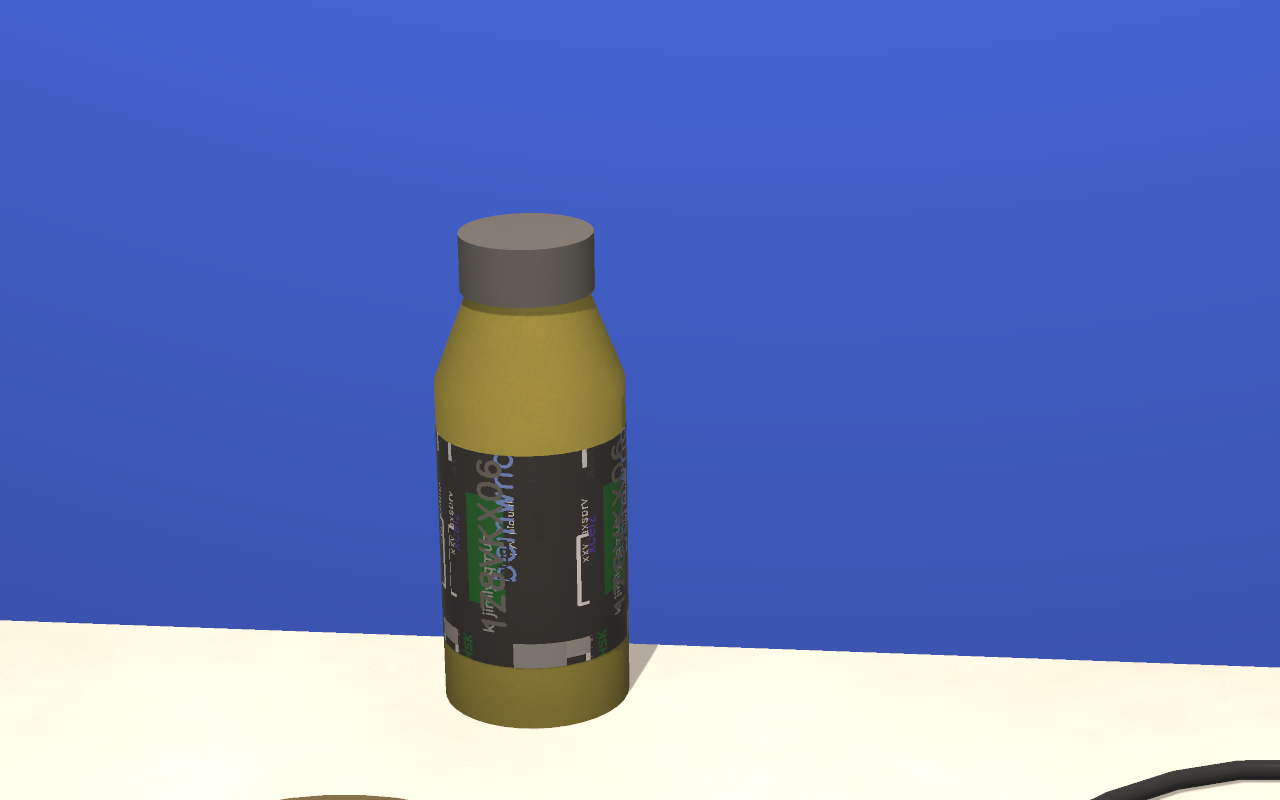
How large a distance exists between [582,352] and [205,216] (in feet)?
1.138

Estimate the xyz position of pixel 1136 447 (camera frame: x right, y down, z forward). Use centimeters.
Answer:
(16.6, 1.6, 88.0)

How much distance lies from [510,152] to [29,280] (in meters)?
0.175

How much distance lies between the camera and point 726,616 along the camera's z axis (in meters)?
0.918

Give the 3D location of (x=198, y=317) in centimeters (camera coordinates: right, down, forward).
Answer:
(-15.1, -2.8, 90.2)

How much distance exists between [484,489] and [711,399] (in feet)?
1.049

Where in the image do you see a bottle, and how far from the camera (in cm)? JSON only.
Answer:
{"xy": [532, 481], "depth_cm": 57.5}

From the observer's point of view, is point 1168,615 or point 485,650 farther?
point 1168,615

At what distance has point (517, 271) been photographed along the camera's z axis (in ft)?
1.856

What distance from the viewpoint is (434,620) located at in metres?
0.931

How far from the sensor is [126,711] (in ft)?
1.986

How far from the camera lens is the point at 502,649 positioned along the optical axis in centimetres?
58.9

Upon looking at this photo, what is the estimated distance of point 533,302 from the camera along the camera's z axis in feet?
1.864

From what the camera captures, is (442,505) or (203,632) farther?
(203,632)

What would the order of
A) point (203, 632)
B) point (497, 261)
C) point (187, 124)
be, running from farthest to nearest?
1. point (187, 124)
2. point (203, 632)
3. point (497, 261)

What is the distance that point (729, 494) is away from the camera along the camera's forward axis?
90.2 centimetres

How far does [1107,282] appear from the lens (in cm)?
86.3
